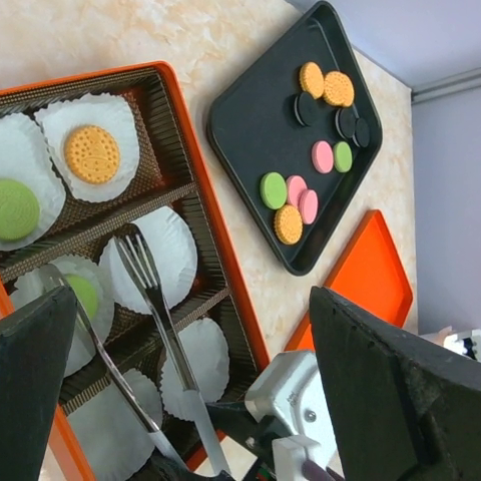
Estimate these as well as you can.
**Question:** Is the orange cookie at pixel (x=92, y=152) less or more of a hazard to an arm working on the right side of the view than to one on the left?
A) more B) less
**Answer:** B

**Question:** To push the orange cookie at pixel (x=92, y=152) off the nearer of the photo's left and right edges, which side of it do I poke, left or right?
A) right B) left
**Answer:** A

**Question:** Without any mirroring error, which side of the gripper does the green cookie at pixel (x=6, y=209) show up on in the camera image, right or left?
A) left B) right
**Answer:** A

